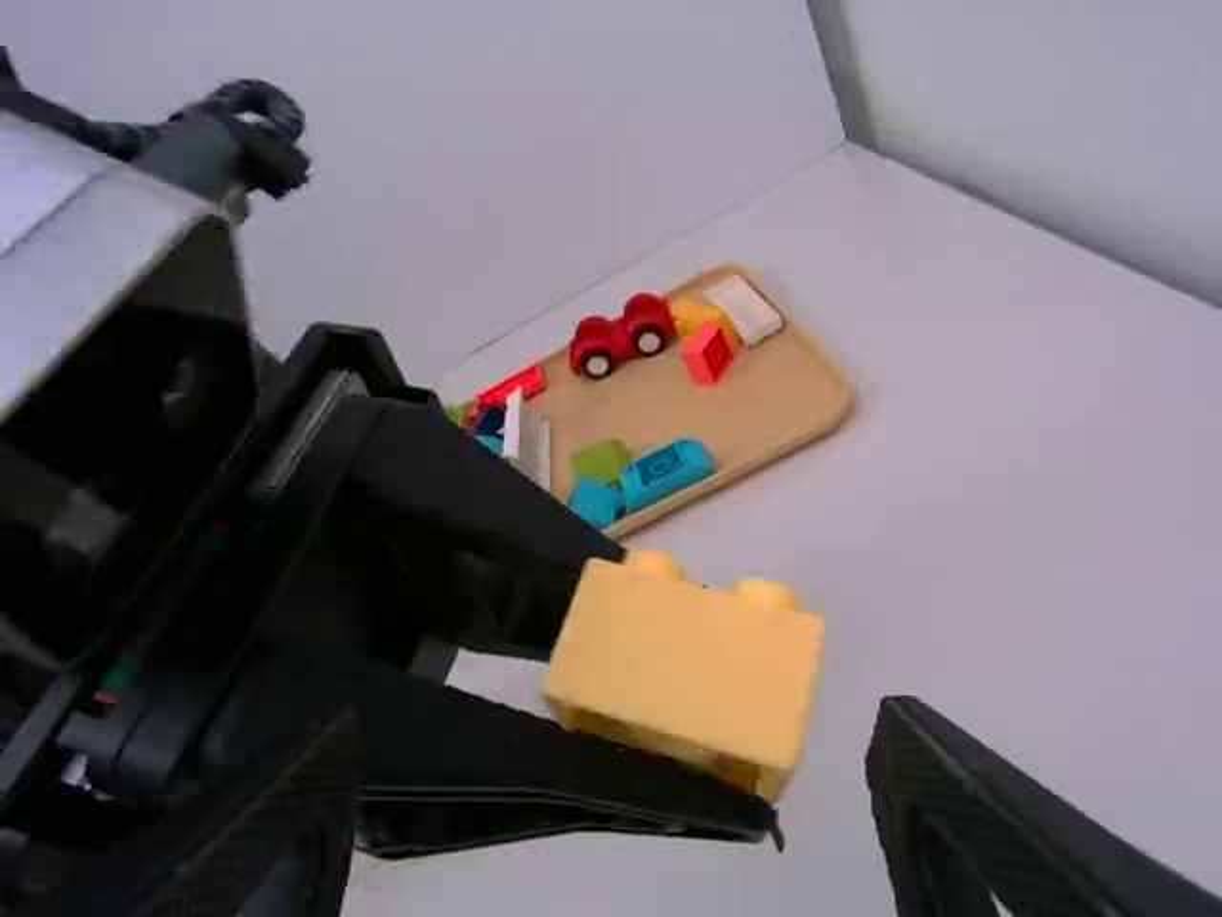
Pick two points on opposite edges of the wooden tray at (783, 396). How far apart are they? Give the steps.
Actual size ≈ 21.2 cm
Edges: (552, 462), (804, 333)
Apparent size = sqrt((804 - 552)^2 + (462 - 333)^2) = 283 px
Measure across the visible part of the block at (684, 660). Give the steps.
Actual size ≈ 3.3 cm
Edges: (565, 618), (810, 705)
Apparent size = sqrt((810 - 565)^2 + (705 - 618)^2) = 260 px
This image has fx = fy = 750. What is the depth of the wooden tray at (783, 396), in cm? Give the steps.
Depth = focal length * actual size / apparent size = 750 * 21.2 / 283 = 56.2 cm
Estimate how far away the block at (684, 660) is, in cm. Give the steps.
Depth = focal length * actual size / apparent size = 750 * 3.3 / 260 = 9.5 cm
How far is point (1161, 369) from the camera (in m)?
0.387
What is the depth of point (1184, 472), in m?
0.340
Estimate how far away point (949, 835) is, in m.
0.073
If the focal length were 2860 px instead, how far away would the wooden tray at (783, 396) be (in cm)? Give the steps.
Depth = focal length * actual size / apparent size = 2860 * 21.2 / 283 = 214.2 cm
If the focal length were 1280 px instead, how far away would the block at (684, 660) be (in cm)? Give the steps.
Depth = focal length * actual size / apparent size = 1280 * 3.3 / 260 = 16.2 cm
